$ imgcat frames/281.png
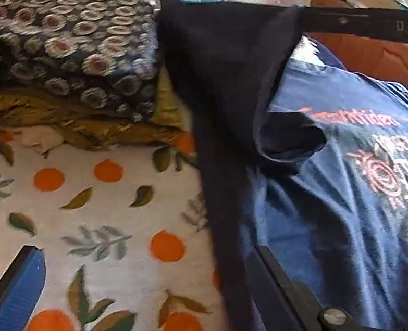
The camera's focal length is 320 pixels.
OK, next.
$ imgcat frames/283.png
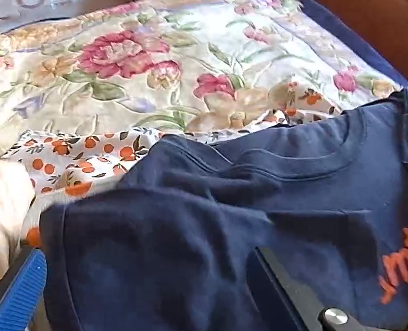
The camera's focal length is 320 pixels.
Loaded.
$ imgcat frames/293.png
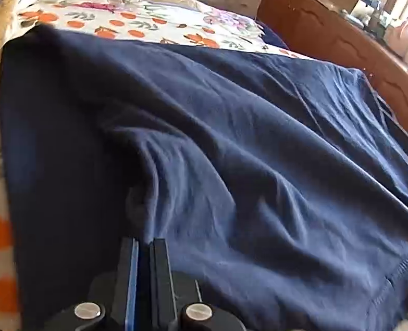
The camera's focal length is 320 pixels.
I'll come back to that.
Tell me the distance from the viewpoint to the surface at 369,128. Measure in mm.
Approximately 342 mm.
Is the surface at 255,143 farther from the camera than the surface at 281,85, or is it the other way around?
It would be the surface at 281,85.
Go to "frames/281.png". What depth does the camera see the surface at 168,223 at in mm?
The camera is 187 mm from the surface at 168,223.
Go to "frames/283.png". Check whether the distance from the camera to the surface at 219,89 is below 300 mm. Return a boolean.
False
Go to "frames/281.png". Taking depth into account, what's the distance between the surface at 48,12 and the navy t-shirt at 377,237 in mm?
It comes to 293 mm.
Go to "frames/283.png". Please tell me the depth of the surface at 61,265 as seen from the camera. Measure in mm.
About 145 mm.
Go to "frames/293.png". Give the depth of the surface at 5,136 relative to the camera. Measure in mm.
About 169 mm from the camera.
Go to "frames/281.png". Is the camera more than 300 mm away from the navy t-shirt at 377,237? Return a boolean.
False
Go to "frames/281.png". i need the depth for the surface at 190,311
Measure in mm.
I'd say 151 mm.
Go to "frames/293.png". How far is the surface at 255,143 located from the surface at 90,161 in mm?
Best guess: 116 mm.
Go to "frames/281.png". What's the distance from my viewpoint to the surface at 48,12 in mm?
186 mm, roughly.
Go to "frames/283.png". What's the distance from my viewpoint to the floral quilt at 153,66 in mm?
Approximately 775 mm.
